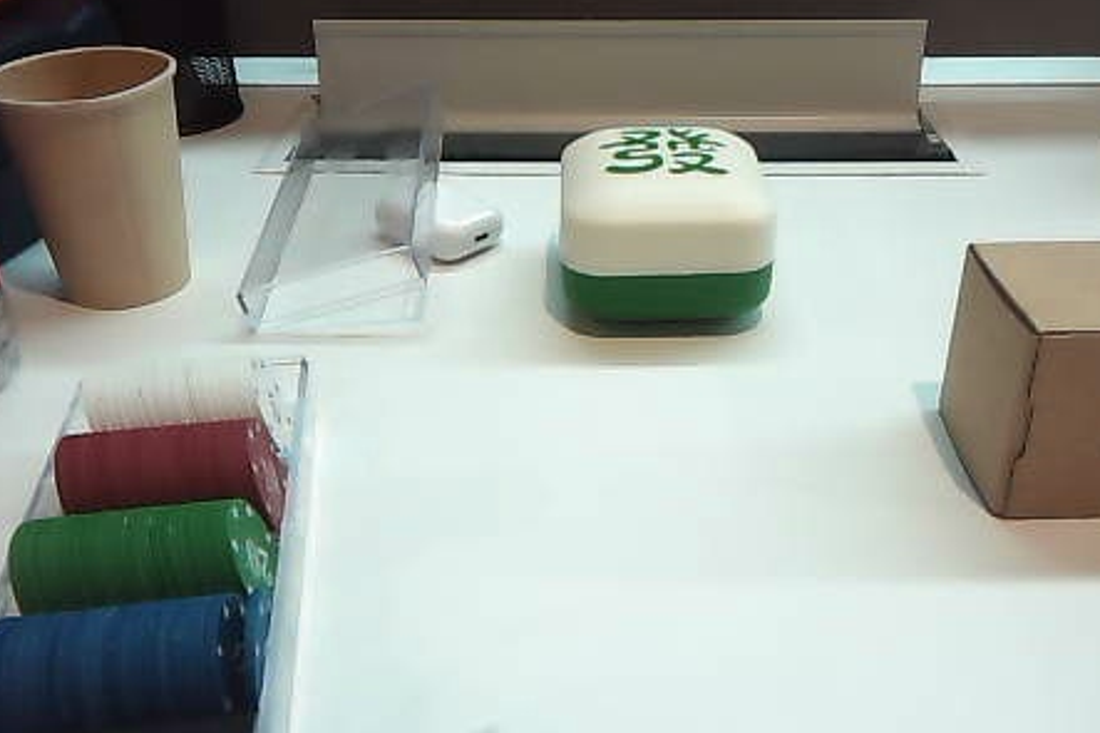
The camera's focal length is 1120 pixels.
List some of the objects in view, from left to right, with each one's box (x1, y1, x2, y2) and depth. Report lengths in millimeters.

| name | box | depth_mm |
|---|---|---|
| poker chip | [7, 499, 276, 614] | 287 |
| poker chip | [52, 417, 288, 529] | 323 |
| poker chip | [82, 360, 273, 430] | 358 |
| clear plastic lid | [238, 89, 442, 335] | 500 |
| poker chip | [241, 589, 273, 708] | 276 |

